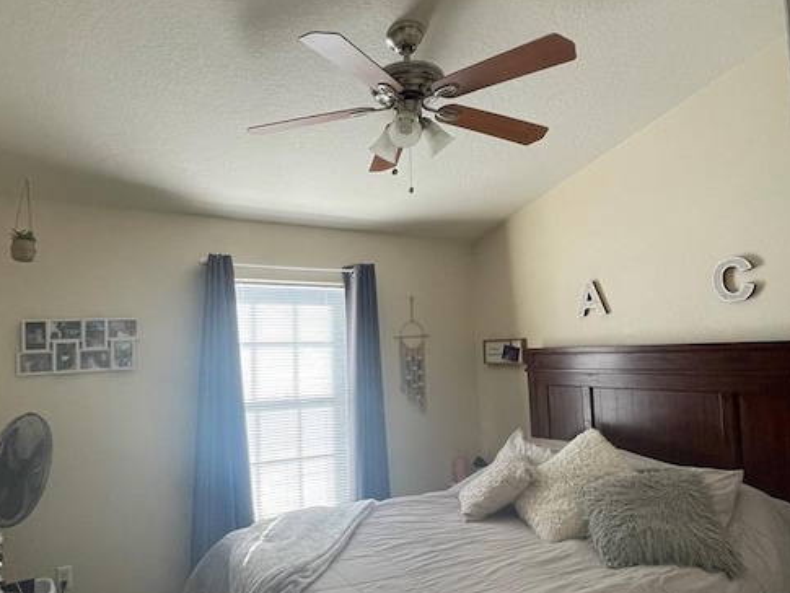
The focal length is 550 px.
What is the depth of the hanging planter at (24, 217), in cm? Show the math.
Edge pixels: (25, 180), (25, 264)
Physical size ≈ 39.4 cm
Apparent size = 264 - 180 = 84 px
Distance = focal length * physical size / apparent size = 550 * 39.4 / 84 = 258.0 cm
